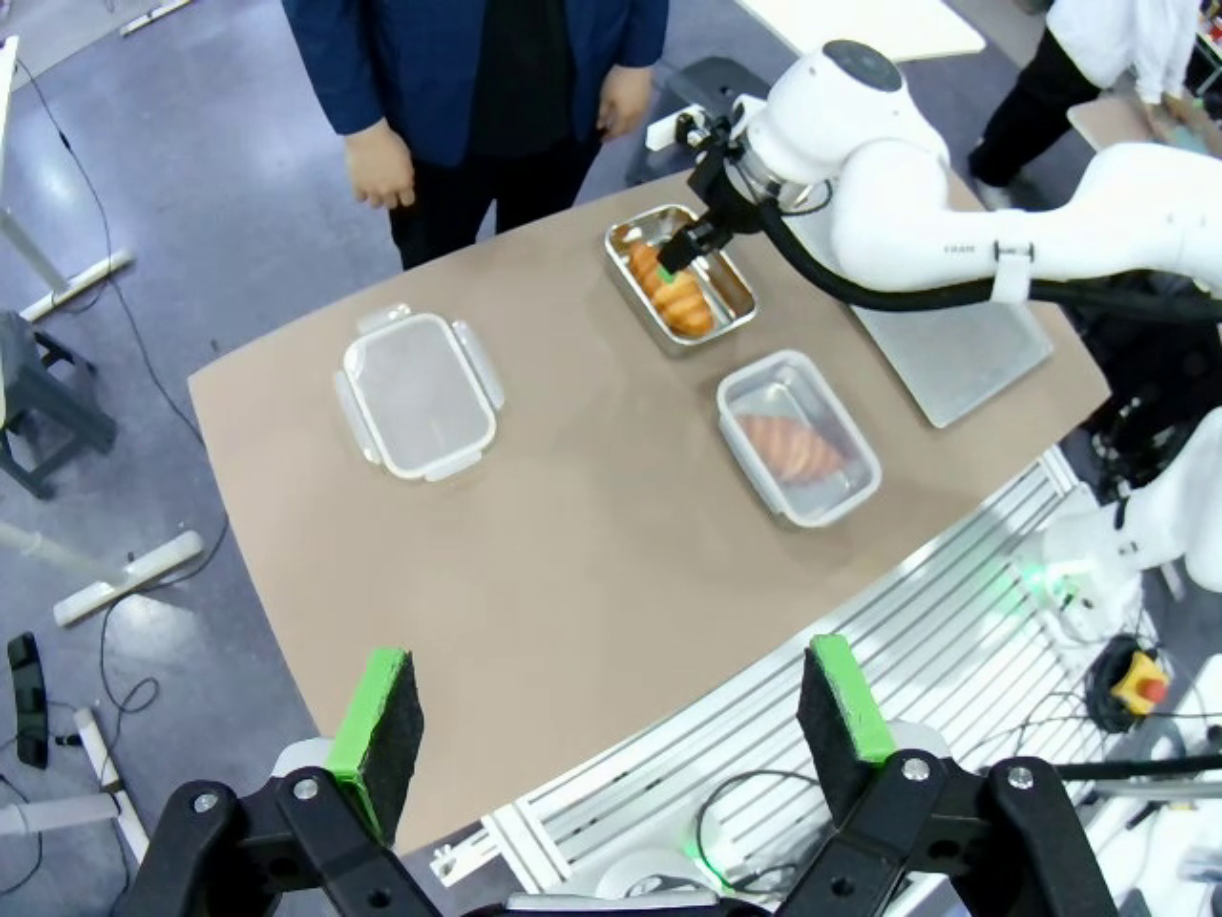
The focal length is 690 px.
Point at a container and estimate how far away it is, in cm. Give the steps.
Position in the image: (783, 383)
Edges: (748, 365), (842, 516)
Size in pixels = √((842 - 748)² + (516 - 365)²) = 178 px
Actual size ≈ 19.7 cm
Depth = focal length × actual size / size in pixels = 690 × 19.7 / 178 = 76.4 cm
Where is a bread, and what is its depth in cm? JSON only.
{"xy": [680, 304], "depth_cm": 79.7}
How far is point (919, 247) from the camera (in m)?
0.493
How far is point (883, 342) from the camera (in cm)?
85.8
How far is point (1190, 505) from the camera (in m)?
0.630
